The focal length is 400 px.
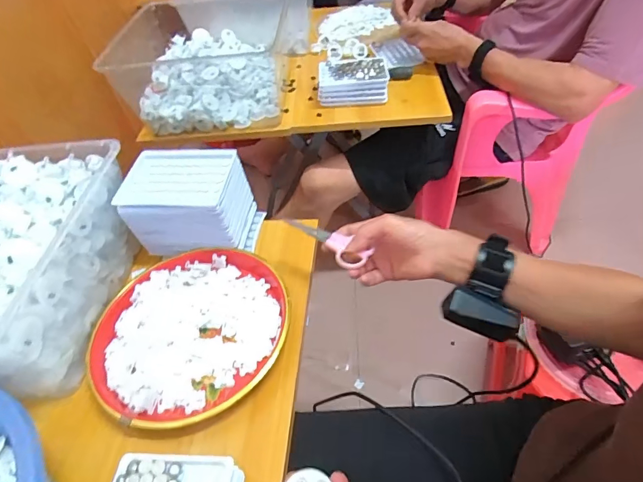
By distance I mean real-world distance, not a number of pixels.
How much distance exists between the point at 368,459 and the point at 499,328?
177 millimetres

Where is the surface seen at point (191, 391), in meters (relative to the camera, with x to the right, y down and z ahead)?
(-0.134, 0.157, 0.428)

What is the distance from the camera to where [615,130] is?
186.9 centimetres

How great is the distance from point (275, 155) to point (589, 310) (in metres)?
1.153

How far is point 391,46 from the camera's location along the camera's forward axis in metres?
0.907

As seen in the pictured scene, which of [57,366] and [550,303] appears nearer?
[550,303]

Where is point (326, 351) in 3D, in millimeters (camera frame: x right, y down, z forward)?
(15, 269, 985)

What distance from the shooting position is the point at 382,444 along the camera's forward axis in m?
0.395

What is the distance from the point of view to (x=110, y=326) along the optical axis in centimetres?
48.2

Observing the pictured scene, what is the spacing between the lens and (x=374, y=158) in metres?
0.840

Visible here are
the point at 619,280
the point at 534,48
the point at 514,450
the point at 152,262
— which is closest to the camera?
the point at 619,280

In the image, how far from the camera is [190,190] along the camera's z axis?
1.625ft

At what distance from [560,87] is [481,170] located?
9.71 inches

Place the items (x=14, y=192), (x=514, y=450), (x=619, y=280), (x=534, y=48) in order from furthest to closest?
(x=534, y=48) → (x=14, y=192) → (x=514, y=450) → (x=619, y=280)

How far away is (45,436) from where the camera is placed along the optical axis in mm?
431

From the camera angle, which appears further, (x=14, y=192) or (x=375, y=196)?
(x=375, y=196)

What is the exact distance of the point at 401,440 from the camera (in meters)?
0.401

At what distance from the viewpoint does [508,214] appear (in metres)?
1.155

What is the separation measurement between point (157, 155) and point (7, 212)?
173mm

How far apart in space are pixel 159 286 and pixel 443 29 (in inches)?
26.98

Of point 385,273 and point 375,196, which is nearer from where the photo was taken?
point 385,273

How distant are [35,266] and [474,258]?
1.436 ft

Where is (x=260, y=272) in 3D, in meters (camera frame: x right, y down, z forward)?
(-0.077, 0.040, 0.522)
